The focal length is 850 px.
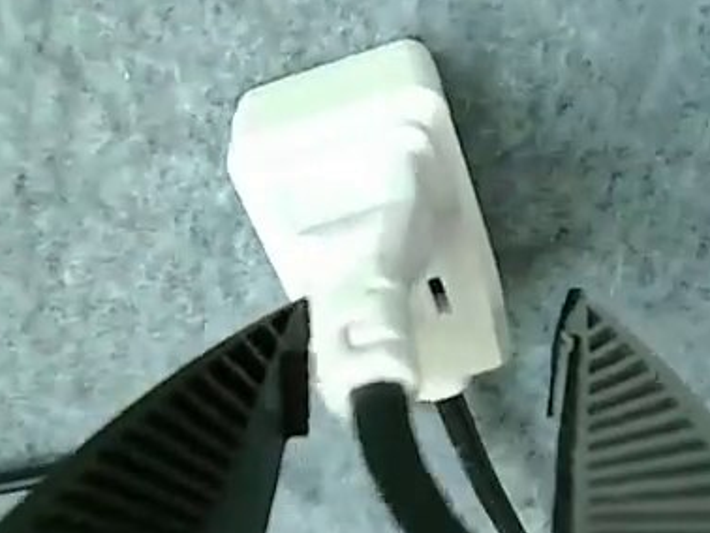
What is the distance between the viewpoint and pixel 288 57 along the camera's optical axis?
0.388ft

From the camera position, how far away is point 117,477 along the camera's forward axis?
92 mm

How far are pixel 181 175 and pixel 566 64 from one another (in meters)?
0.06

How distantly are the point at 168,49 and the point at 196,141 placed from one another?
0.01m

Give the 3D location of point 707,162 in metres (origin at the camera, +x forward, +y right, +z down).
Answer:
(0.138, 0.058, -0.017)

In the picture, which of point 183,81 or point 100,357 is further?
point 100,357

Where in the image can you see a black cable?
(414, 503)

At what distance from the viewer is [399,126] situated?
109 millimetres

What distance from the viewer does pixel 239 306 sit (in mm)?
139

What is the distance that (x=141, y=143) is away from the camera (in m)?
0.12

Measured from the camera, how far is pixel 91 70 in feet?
0.38

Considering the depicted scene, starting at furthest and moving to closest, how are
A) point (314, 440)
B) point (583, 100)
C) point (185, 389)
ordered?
point (314, 440)
point (583, 100)
point (185, 389)

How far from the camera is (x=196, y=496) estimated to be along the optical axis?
0.303ft

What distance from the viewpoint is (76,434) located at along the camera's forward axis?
148 millimetres

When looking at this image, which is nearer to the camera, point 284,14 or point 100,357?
point 284,14

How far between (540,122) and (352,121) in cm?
3.6

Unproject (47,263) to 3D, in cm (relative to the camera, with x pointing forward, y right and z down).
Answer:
(13.0, -4.7, 0.0)

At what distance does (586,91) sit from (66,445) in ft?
0.34

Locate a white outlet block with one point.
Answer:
(363, 211)
